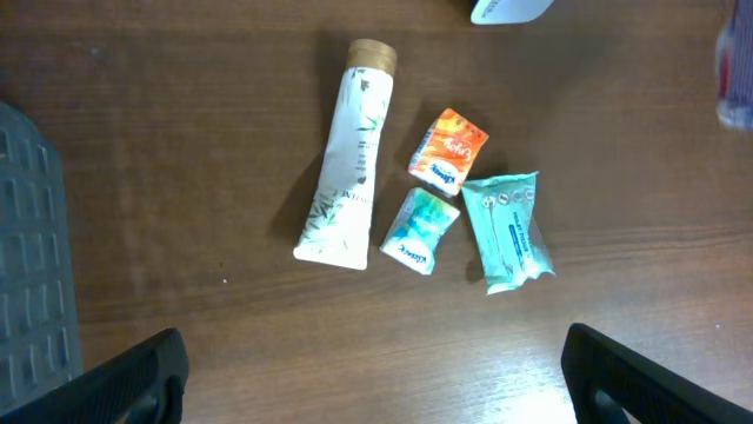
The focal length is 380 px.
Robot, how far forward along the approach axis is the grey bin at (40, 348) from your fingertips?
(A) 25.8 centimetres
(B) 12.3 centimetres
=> B
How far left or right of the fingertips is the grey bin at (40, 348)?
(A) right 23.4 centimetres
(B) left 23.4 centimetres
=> B
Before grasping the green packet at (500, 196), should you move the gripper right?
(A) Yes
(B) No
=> A
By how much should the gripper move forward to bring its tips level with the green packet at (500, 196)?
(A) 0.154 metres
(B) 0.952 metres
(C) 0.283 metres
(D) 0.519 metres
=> C
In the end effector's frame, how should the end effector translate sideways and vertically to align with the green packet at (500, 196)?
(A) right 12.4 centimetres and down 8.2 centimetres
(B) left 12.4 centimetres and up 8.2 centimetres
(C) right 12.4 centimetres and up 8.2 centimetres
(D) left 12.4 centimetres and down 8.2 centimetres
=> A
